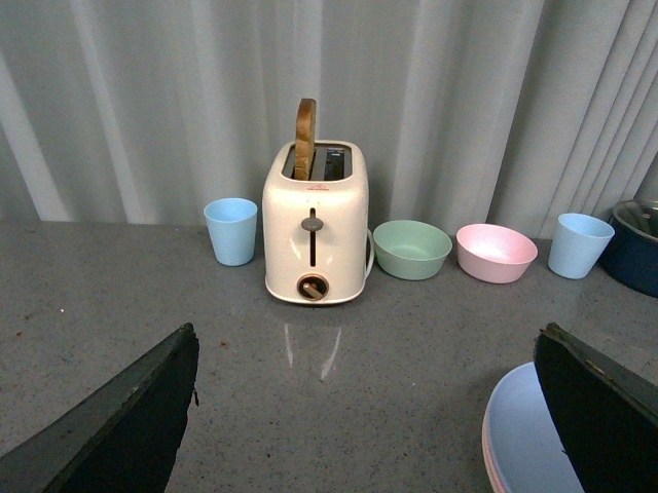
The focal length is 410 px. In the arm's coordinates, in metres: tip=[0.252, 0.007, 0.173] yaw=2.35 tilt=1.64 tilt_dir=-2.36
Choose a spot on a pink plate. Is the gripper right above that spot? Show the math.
Pink plate: at (485, 453)
Spot straight below the gripper: below the image
Gap right in the image ~ 0.127 m
Gap up in the image ~ 0.146 m
Image right, in the arm's axes = (cos(yaw), sin(yaw)) = (cos(2.35), sin(2.35)) = (-0.703, 0.711)
Image up, in the arm's axes = (-sin(yaw), cos(yaw)) = (-0.711, -0.703)
Move = gap right * image right + gap up * image up = 0.127 * (-0.703, 0.711) + 0.146 * (-0.711, -0.703) = (-0.193, -0.012) m
Goal = tip + move = (0.252, 0.007) + (-0.193, -0.012) = (0.059, -0.005) m
Distance to move = sqrt((-0.193)**2 + (-0.012)**2) = 0.193 m
Lined up (within 0.02 m)? 0.193 >= 0.02, so no
